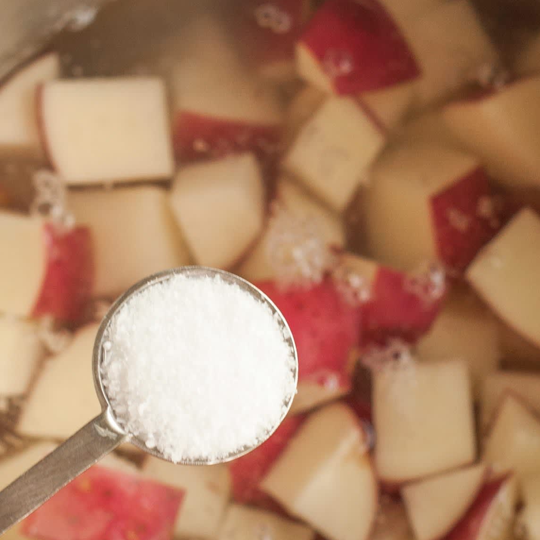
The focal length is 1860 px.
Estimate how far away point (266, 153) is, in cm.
38.9
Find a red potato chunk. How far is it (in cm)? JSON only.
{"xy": [112, 521], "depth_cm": 36.0}
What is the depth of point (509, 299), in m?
0.380
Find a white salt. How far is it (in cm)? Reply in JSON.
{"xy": [198, 368], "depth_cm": 31.1}
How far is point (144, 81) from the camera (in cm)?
39.3
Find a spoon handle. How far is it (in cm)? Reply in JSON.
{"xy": [45, 478], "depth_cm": 29.5}
